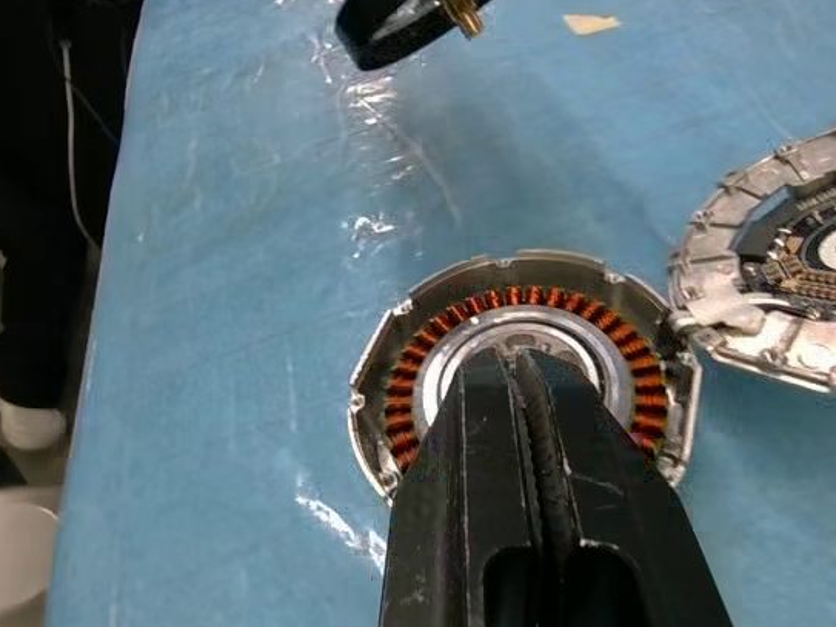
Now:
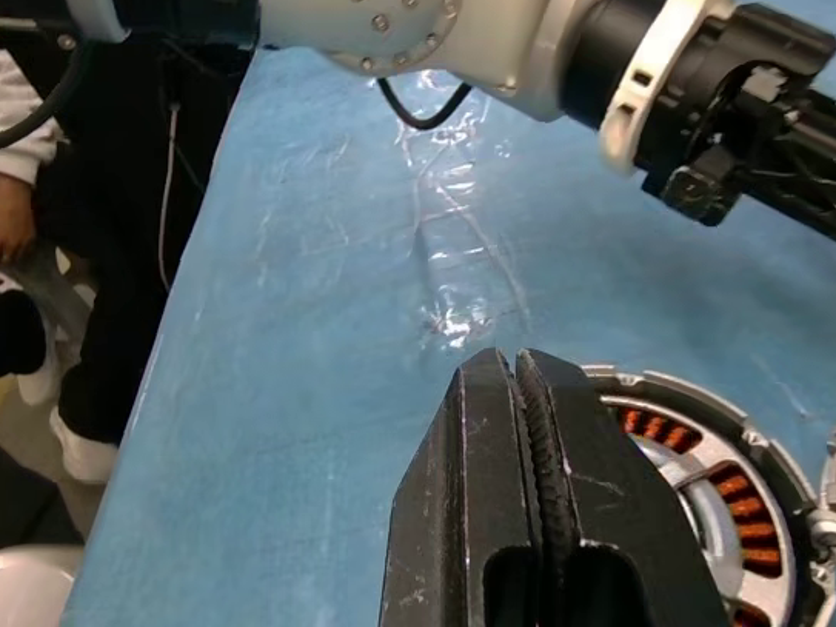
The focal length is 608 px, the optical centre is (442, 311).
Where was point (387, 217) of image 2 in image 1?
[313, 134]
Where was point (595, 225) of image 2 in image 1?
[509, 124]
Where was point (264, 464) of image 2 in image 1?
[227, 364]
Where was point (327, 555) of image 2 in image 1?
[297, 430]
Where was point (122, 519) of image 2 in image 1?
[100, 429]
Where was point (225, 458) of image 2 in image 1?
[190, 364]
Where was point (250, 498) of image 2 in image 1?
[219, 394]
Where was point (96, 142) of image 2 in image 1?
out of view
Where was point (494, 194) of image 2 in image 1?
[414, 104]
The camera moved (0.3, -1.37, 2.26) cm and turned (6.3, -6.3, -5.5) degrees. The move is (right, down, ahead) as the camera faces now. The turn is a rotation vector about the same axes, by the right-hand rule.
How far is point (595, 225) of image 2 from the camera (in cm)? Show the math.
In image 1: (509, 124)
Lens distortion: small
Without the rotation = (509, 124) rotated by (-6.3, 6.3, 5.5) degrees = (589, 202)
Disparity in y = 202 - 225 = -23 px
Pixels from centre = 202 - 311 = -109 px
Depth = (focal length * move down - pixels from centre * move ahead) / disparity = (608 * (-1.37) - (-109) * 2.26) / (-23) = (-832.96 - (-246.34)) / (-23) = -586.62 / (-23) = 25.5 cm
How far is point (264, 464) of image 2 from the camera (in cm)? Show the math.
In image 1: (227, 364)
Lens distortion: small
Without the rotation = (227, 364) rotated by (-6.3, 6.3, 5.5) degrees = (290, 412)
Disparity in y = 412 - 464 = -52 px
Pixels from centre = 412 - 311 = 101 px
Depth = (focal length * move down - pixels from centre * move ahead) / disparity = (608 * (-1.37) - 101 * 2.26) / (-52) = (-832.96 - 228.26) / (-52) = -1061.22 / (-52) = 20.4 cm
